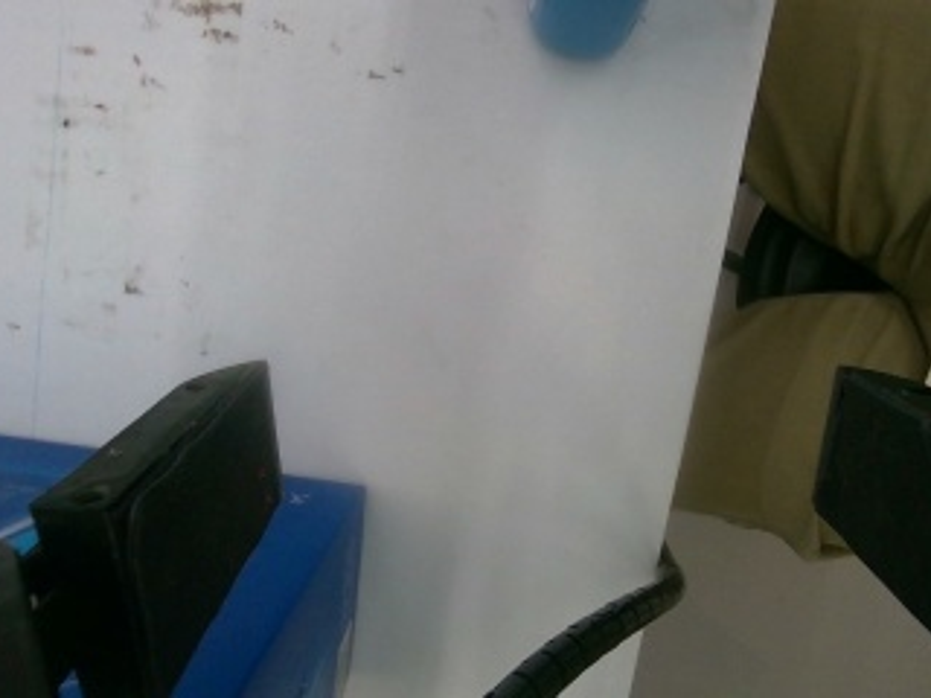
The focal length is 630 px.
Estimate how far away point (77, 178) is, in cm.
27.3
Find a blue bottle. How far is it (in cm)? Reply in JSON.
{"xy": [583, 27], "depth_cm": 24.2}
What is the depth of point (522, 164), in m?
0.27
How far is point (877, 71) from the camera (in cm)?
35.4
